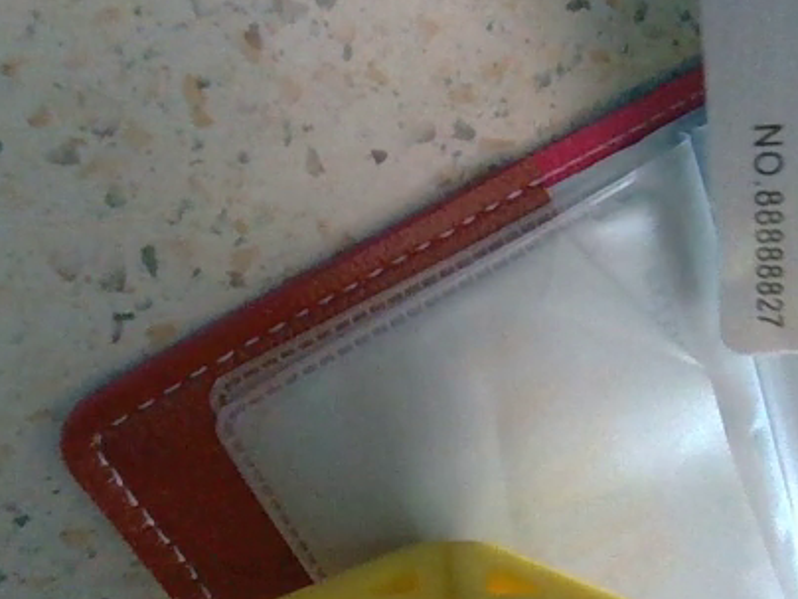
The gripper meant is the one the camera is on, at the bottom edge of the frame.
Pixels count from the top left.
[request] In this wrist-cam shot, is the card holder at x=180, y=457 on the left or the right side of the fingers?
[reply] left
